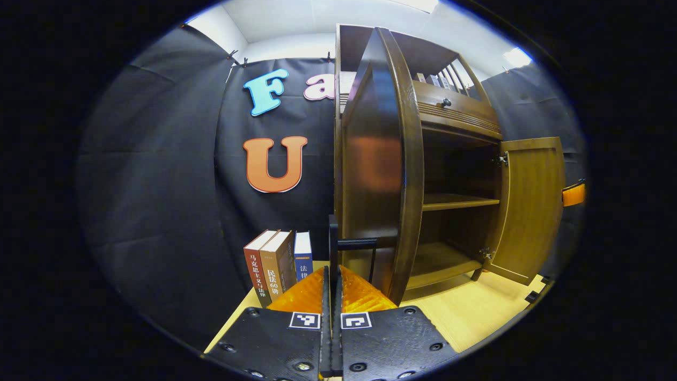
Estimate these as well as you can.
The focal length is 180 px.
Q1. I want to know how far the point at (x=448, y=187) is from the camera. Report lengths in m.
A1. About 0.698 m.

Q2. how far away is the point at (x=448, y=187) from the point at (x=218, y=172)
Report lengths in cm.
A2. About 109.5 cm apart.

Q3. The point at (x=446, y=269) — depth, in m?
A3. I'd say 0.469 m.

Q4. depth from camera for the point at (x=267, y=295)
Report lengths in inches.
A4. Estimated at 13.1 in.

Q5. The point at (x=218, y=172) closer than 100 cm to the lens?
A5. yep

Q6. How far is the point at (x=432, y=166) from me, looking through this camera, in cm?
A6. I'd say 69.6 cm.

